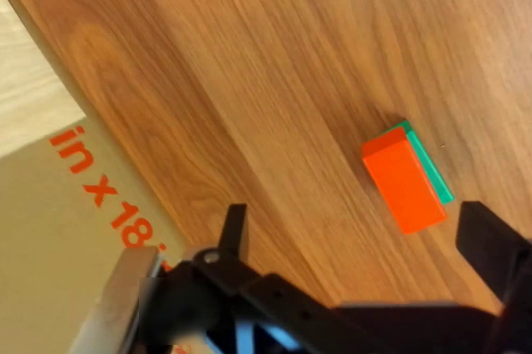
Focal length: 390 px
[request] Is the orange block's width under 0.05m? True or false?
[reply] true
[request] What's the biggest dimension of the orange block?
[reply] The length of the orange block is about 0.072m.
